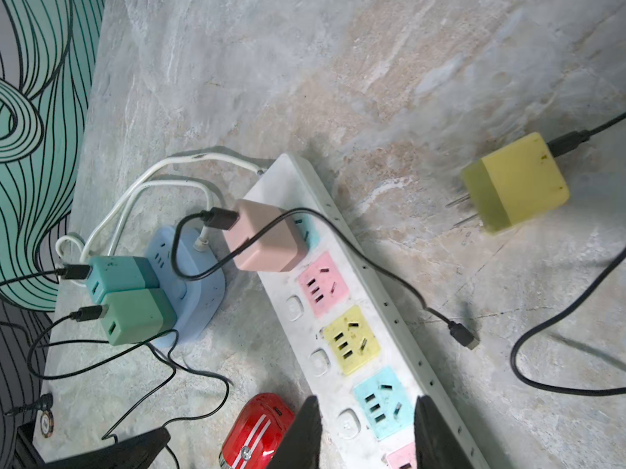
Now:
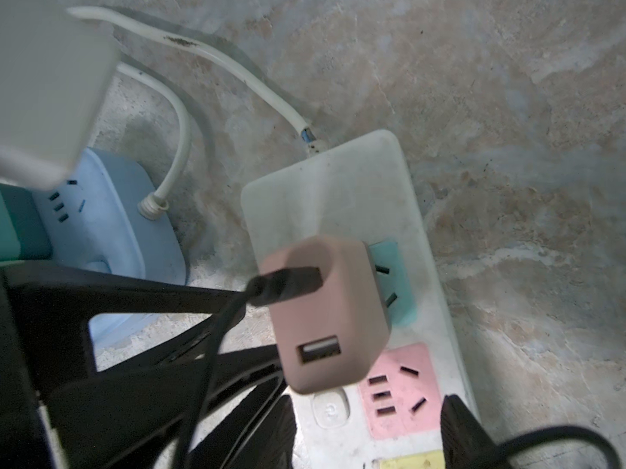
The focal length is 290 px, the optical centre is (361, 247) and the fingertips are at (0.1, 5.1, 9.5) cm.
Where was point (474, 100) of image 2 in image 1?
[338, 117]
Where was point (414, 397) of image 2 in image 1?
[330, 283]
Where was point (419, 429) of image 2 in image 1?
[337, 301]
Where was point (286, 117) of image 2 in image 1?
[249, 168]
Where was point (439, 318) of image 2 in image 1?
[331, 234]
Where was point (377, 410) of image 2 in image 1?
[315, 300]
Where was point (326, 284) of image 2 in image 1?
[241, 217]
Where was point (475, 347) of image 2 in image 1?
[377, 254]
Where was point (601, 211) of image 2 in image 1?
[418, 142]
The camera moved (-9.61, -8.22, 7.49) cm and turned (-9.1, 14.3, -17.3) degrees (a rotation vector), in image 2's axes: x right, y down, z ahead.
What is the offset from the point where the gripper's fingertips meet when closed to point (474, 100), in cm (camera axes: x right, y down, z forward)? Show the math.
Match in image 1: (338, 117)
Lens distortion: small
Corrected for the turn = (338, 117) rotated by (9.1, -14.3, 17.3) degrees = (311, 38)
Shift in x = 311 - 474 = -163 px
Pixels from centre = 311 - 361 = -50 px
Depth = (focal length × move right - pixels from centre × move ahead) / shift = (290 × (-9.61) - (-50) × 7.49) / (-163) = (-2786.9 - (-374.5)) / (-163) = -2412.4 / (-163) = 14.8 cm
Right of the camera ≈ 5.8 cm
Down from the camera ≈ -7.0 cm
Offset = (right, down, depth) - fingertips = (5.8, -7.0, 14.8) - (0.1, 5.1, 9.5) = (5.7, -12.1, 5.3) cm
Between the fingers? no
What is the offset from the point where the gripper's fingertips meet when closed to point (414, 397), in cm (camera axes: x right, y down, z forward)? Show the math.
Match in image 1: (330, 283)
Lens distortion: small
Corrected for the turn = (330, 283) rotated by (9.1, -14.3, 17.3) degrees = (251, 215)
Shift in y = 215 - 397 = -182 px
Pixels from centre = 215 - 247 = -32 px
Depth = (focal length × move down - pixels from centre × move ahead) / shift = (290 × (-8.22) - (-32) × 7.49) / (-182) = (-2383.8 - (-239.68)) / (-182) = -2144.12 / (-182) = 11.8 cm
Right of the camera ≈ 2.2 cm
Down from the camera ≈ 5.7 cm
Offset = (right, down, depth) - fingertips = (2.2, 5.7, 11.8) - (0.1, 5.1, 9.5) = (2.1, 0.6, 2.3) cm
Between the fingers? no
